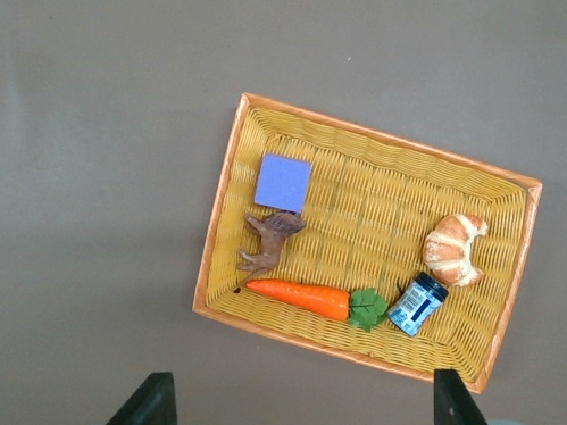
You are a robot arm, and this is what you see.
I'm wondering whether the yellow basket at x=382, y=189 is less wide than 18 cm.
Nope.

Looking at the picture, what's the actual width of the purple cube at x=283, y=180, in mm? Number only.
59

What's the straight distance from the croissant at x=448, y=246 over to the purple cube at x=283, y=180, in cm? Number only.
22

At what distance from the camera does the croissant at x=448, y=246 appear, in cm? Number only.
56

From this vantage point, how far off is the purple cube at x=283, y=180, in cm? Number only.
53

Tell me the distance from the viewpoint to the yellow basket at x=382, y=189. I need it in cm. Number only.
59

